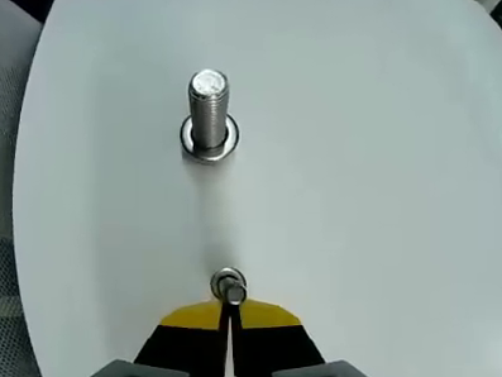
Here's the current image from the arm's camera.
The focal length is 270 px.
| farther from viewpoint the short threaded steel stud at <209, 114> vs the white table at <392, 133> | the white table |
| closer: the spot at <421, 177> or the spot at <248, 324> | the spot at <248, 324> |
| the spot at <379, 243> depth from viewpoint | 17.5 centimetres |
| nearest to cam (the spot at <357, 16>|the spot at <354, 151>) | the spot at <354, 151> |
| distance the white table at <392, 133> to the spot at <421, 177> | 4.6 centimetres |
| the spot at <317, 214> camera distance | 17.5 centimetres |
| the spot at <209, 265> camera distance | 15.6 centimetres |
